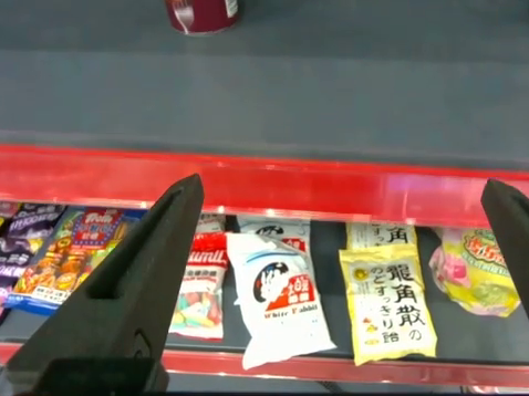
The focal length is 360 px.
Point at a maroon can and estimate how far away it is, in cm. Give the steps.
Pixel: (201, 17)
Opposite edges: (169, 17), (236, 17)
Span in pixels = 236 - 169 = 67 px
Real span: about 5.3 cm
Depth = focal length * real span / span in pixels = 360 * 5.3 / 67 = 28.5 cm
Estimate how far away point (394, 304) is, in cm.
50.5
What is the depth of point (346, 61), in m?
0.267
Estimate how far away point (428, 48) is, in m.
0.280
